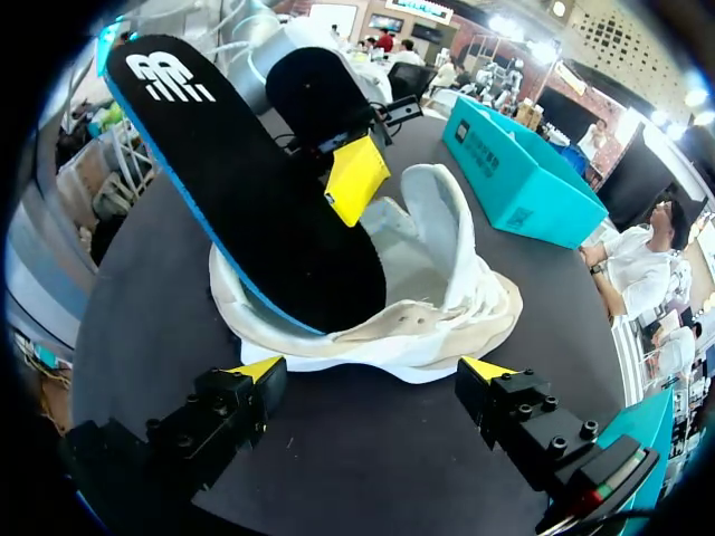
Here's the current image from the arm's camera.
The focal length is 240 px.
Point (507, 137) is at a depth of thirty centimetres.
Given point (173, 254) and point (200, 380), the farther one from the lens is point (173, 254).
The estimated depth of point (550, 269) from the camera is thirty-five centimetres.
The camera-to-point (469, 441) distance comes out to eighteen centimetres.
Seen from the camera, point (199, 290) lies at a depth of twenty centimetres.
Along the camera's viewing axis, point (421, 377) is nineteen centimetres out.
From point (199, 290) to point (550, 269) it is fifty-four centimetres.
